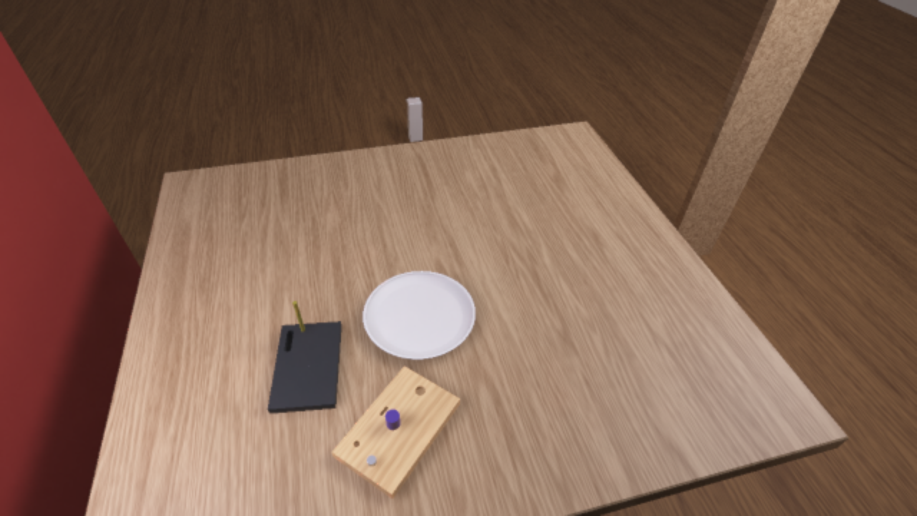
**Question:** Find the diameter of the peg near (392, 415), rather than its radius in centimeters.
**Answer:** 1.6

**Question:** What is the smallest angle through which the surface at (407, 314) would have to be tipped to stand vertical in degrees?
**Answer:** 90

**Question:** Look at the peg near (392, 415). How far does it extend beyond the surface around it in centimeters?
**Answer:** 1.8

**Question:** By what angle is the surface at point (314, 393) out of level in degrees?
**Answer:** 0

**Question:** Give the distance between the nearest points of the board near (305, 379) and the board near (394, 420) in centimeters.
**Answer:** 3.8

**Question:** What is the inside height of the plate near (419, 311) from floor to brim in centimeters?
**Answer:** 0.9

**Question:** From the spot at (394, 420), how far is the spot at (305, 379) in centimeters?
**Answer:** 13.3

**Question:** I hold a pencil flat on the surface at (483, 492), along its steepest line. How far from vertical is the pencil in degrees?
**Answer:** 90

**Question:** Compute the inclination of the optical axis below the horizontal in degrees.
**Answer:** 45

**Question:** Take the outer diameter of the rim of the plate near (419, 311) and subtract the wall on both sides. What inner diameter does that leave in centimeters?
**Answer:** 14.7

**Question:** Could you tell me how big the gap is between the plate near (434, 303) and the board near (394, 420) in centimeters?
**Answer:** 1.2

